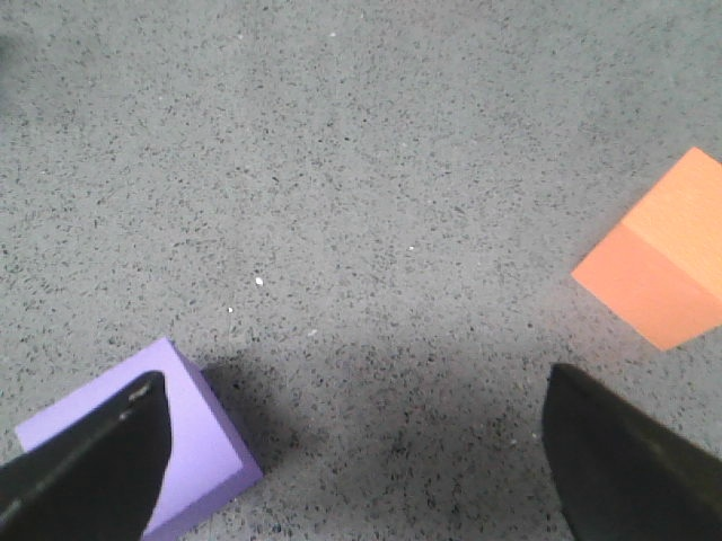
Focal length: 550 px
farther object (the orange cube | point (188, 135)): point (188, 135)
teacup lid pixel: no teacup lid in view
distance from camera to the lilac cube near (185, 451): 20 centimeters
